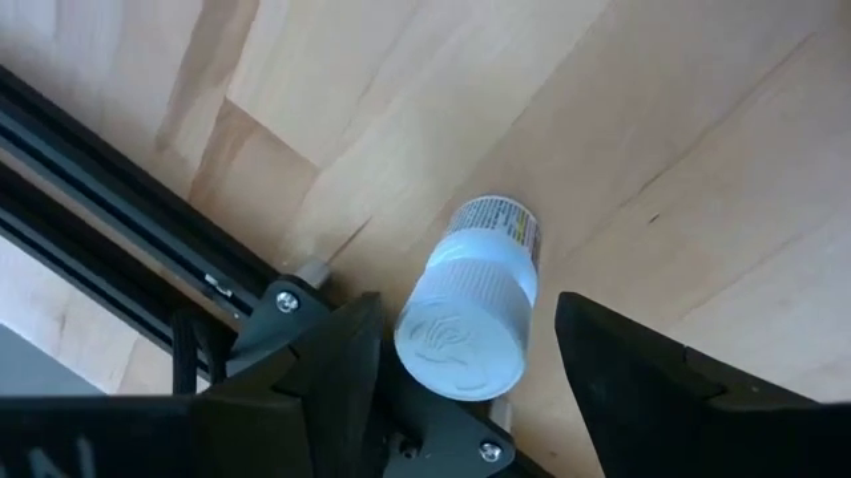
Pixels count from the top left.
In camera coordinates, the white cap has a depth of 10 cm.
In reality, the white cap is 3 cm wide.
